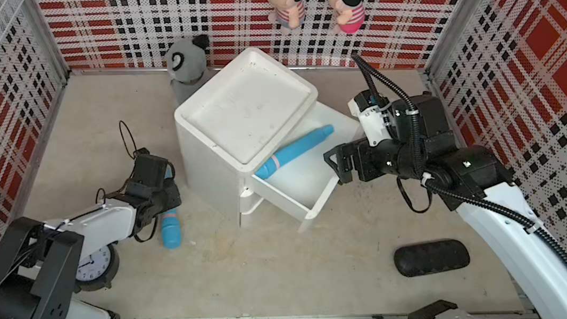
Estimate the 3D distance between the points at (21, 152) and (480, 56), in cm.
125.9
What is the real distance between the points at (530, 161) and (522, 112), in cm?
11.1
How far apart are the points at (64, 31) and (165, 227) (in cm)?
67.0
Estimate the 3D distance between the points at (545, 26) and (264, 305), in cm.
84.1
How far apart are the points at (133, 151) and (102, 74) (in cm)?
50.3
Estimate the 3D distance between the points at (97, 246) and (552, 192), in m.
0.905
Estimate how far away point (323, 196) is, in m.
0.725
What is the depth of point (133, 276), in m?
0.858
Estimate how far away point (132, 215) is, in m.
0.645
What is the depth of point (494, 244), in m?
0.469
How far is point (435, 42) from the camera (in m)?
1.193
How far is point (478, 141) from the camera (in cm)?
106.2
